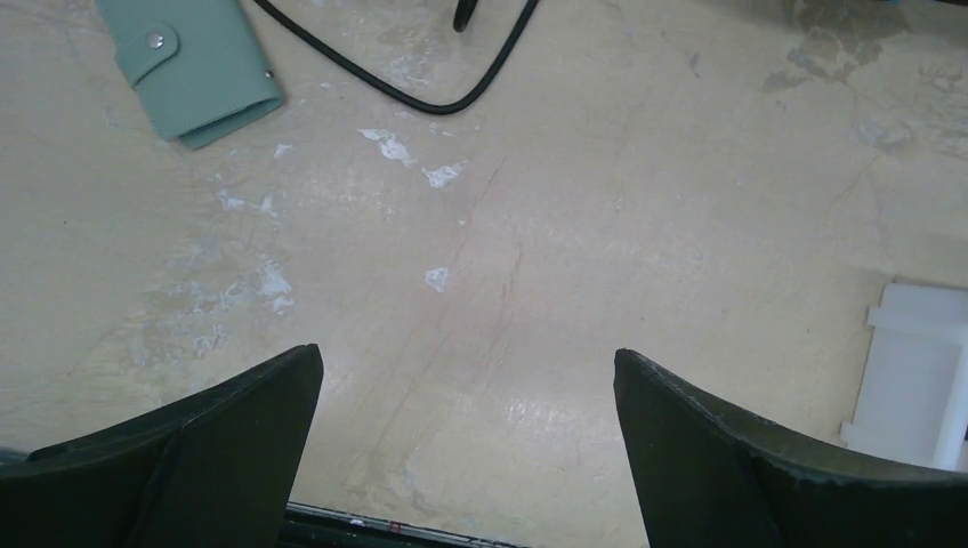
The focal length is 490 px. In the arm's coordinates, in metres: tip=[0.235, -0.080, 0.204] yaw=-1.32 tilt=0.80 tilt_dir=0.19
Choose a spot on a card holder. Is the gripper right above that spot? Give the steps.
Card holder: at (200, 80)
Where the gripper would land: (458, 300)
Offset right in the image ≈ -0.161 m
Offset up in the image ≈ 0.138 m
Image right, in the arm's axes = (cos(yaw), sin(yaw)) = (cos(-1.32), sin(-1.32)) = (0.248, -0.969)
Image up, in the arm's axes = (-sin(yaw), cos(yaw)) = (0.969, 0.248)
Move = offset right × image right + offset up × image up = -0.161 × (0.248, -0.969) + 0.138 × (0.969, 0.248) = (0.094, 0.190) m
Target = tip + move = (0.235, -0.080) + (0.094, 0.190) = (0.329, 0.110) m
Length of the move = √(0.094² + 0.190²) = 0.212 m
Lined up (within 0.02 m)? 0.212 ≥ 0.02, so no
